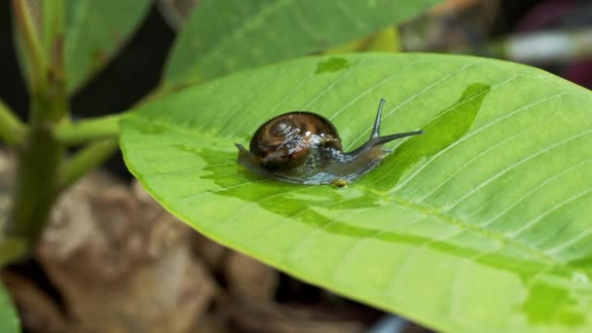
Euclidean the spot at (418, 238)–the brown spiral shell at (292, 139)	1.9 in
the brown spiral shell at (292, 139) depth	6.8 in
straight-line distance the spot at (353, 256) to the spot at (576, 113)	1.6 in
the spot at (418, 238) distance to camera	5.1 in
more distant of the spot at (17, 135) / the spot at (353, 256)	the spot at (17, 135)
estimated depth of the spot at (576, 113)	5.6 in
